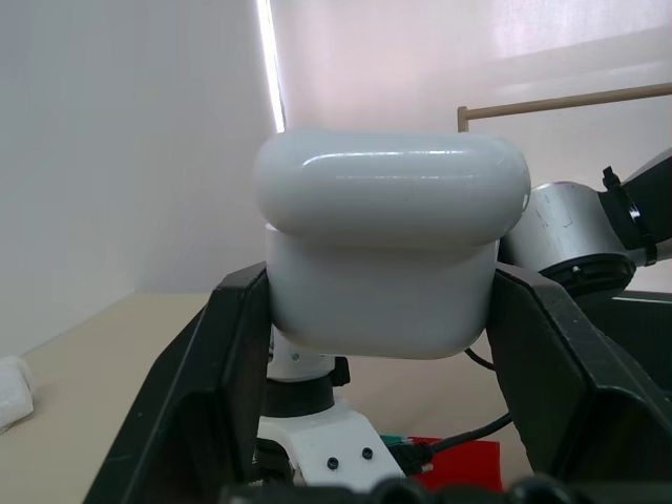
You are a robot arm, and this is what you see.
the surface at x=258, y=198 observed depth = 7.8 cm.
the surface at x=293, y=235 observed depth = 8.2 cm.
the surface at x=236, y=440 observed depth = 6.7 cm.
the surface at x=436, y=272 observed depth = 8.4 cm.
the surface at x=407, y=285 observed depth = 8.6 cm.
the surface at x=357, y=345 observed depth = 9.2 cm.
